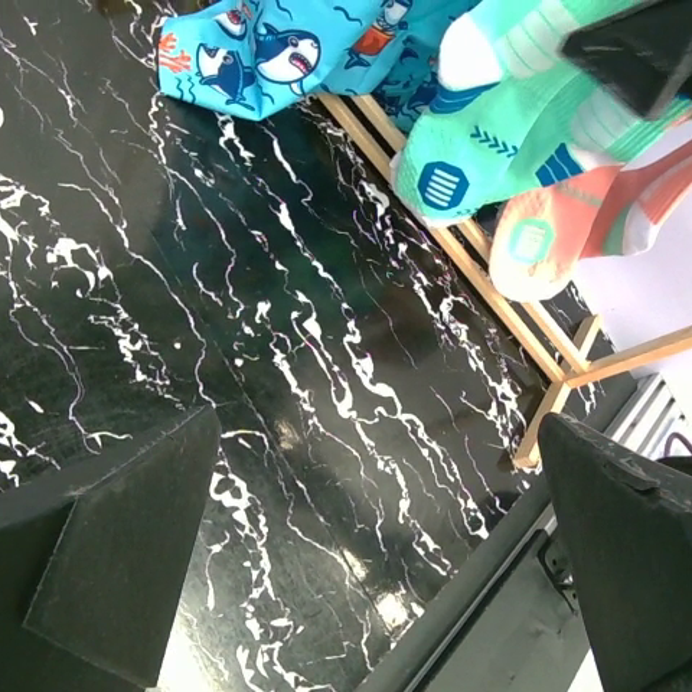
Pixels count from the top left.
[request] Say whether the sock at (x=509, y=104) is less than 20cm from the pincer tips. (yes/no)
[reply] No
